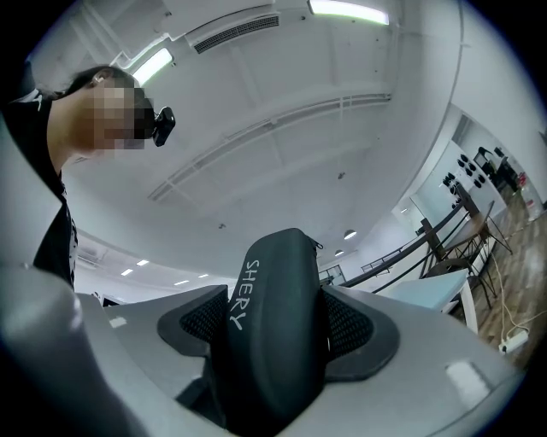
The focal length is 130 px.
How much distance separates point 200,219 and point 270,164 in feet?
8.193

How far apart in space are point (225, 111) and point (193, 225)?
2.961 m

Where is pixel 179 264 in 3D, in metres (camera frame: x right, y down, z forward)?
(-2.616, 1.190, 3.112)

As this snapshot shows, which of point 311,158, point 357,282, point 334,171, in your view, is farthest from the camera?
point 334,171

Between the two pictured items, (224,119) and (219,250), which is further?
(219,250)

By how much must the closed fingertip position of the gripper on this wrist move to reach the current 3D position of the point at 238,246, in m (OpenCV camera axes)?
(-1.264, 0.882, 4.760)

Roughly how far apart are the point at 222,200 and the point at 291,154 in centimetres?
207.3

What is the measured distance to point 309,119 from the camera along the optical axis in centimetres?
220.3

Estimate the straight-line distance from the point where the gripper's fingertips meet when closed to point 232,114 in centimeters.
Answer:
241.8

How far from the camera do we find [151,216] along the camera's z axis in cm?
245.5

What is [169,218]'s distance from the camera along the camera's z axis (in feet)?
9.241

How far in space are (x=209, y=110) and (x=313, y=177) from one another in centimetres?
299.6

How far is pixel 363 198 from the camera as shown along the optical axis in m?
4.538

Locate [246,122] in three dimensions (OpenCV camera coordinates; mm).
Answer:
(-416, -1642, 1809)

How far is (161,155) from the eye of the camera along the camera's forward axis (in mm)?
1749

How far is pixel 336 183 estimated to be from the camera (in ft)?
12.933

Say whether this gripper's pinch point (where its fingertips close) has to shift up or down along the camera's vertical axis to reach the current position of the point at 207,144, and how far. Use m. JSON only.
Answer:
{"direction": "up", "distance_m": 1.387}

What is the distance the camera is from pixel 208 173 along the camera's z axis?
2569 mm

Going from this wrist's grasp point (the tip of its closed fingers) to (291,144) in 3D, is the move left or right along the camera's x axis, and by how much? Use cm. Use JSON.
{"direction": "right", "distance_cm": 43.2}

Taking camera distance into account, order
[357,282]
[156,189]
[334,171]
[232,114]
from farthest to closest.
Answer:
[334,171]
[156,189]
[232,114]
[357,282]

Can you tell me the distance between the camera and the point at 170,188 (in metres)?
2.329

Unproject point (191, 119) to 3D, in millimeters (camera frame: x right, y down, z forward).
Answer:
(-1241, -1602, 1507)

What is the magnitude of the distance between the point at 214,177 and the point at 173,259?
249.1 centimetres

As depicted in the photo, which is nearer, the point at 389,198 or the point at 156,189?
the point at 156,189

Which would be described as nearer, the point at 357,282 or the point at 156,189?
the point at 357,282

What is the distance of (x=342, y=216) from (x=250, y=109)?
19.065ft

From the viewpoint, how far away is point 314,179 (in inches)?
141.80
